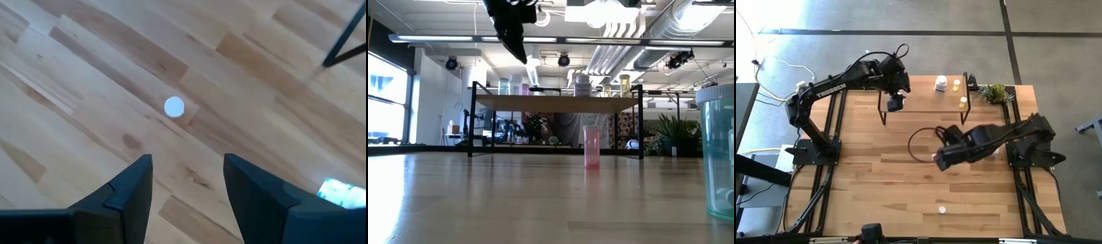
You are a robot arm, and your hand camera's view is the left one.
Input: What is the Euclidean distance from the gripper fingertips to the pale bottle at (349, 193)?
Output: Around 285 mm, I'd say.
